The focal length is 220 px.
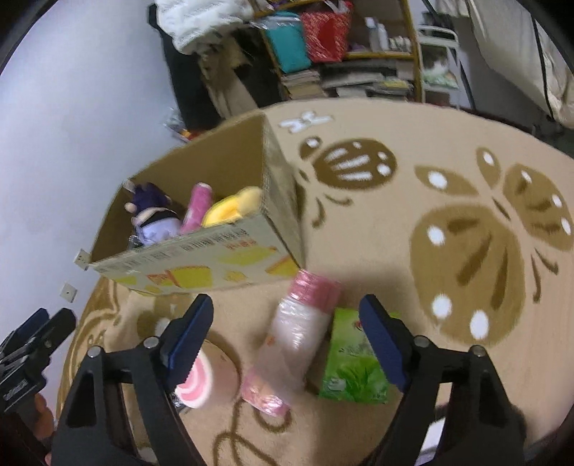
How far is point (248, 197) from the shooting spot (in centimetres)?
16.0

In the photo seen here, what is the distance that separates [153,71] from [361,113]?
120.8cm

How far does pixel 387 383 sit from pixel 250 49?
1373 millimetres

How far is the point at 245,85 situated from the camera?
93.4cm

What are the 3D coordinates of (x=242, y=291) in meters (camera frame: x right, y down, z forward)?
(-0.048, 0.059, 0.236)

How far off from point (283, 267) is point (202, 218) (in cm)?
11.6

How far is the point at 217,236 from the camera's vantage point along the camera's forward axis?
15.1cm

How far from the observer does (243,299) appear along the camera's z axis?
0.231m

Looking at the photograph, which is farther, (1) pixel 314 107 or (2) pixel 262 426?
(1) pixel 314 107

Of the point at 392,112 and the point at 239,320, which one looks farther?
the point at 392,112

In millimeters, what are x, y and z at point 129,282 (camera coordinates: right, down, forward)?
(-199, 57, 225)

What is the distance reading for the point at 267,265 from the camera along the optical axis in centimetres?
19.8

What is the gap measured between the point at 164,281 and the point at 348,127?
0.364m

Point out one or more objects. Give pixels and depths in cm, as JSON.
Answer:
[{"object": "open cardboard box", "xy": [201, 265], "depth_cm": 19.0}, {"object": "pink swirl roll cushion", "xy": [199, 380], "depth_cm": 14.2}, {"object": "green pack", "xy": [355, 366], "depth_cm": 13.7}, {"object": "pink-and-white wrapped soft pack", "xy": [298, 333], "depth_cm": 17.4}]

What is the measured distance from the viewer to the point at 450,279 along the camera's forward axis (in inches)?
6.63

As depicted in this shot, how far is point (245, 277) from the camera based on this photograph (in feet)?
0.710

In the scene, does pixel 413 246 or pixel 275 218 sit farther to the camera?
pixel 413 246

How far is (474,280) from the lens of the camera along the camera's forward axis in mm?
158
